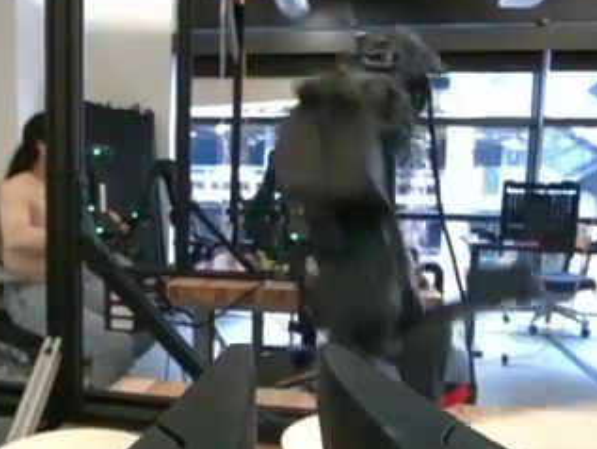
Prompt: Need depth of the point at x=500, y=36 from the camera. I need it in meters. Leave out the unit.
Response: 4.37

Prompt: In this picture, how far from the camera is the point at x=272, y=23? I need it in meters. Leave out the unit.
Response: 4.43

Prompt: How much larger is the depth of the point at x=511, y=149 than that of the point at x=76, y=312? I need it in meters. Leave out the unit.
Response: 3.71

Prompt: Could you estimate how far the point at x=61, y=206 is from the camera? I need it in meters. Leave out the unit.
Response: 0.69

Prompt: What's the depth of the point at x=322, y=48 in this frame? I need it in meters. Leave out the unit.
Response: 4.43

Prompt: I want to know how far the point at x=586, y=268 is from the camera. I need it in meters. Leave out the unit.
Response: 4.52

